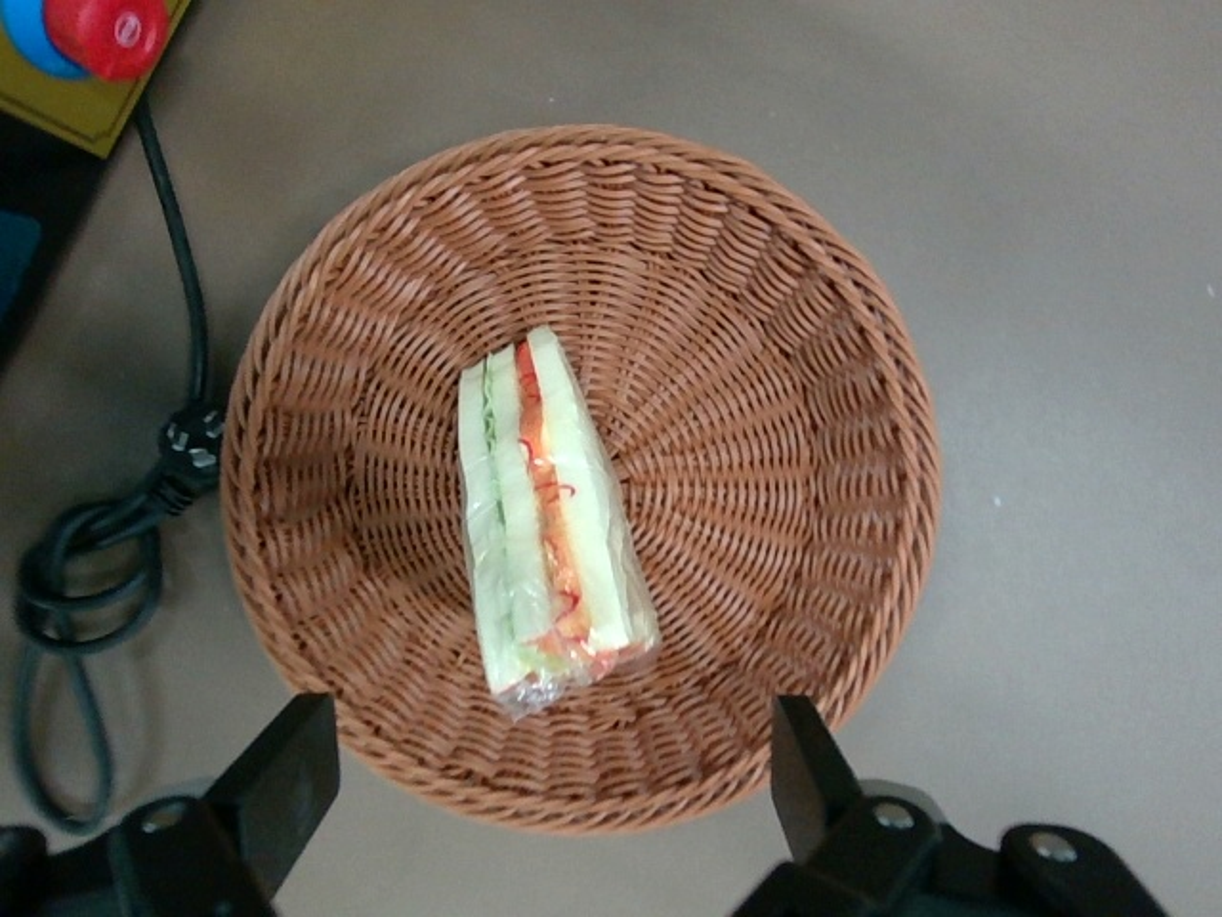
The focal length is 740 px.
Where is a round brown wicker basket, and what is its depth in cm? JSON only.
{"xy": [736, 342], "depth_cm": 33.6}
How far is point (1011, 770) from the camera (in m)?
0.373
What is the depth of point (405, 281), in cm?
32.1
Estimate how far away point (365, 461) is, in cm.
34.0
